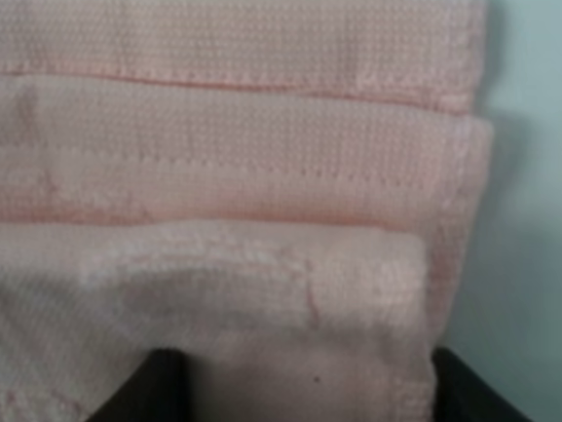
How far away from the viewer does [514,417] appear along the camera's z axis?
0.293 feet

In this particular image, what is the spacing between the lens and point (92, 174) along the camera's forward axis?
0.113 metres

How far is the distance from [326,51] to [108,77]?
0.131ft

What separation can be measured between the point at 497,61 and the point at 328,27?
0.097ft

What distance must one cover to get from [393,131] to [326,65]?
0.016 m

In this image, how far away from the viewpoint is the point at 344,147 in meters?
0.105

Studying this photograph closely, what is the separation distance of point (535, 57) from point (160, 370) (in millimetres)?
83

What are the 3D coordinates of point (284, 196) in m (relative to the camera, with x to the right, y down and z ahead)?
(0.001, -0.003, 0.110)

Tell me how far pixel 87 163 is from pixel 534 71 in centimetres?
8.1

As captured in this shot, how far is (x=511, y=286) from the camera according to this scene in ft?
0.373

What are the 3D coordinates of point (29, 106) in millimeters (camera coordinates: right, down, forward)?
(-47, -19, 112)

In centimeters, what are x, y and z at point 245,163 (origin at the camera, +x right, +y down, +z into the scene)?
(-0.6, -0.9, 10.9)

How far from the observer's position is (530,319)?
0.116 meters

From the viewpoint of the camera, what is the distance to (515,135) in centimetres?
10.5

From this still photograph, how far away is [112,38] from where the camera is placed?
0.355 ft

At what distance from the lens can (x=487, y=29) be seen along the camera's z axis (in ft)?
0.329

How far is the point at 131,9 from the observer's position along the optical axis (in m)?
0.108

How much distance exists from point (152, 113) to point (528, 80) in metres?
0.065
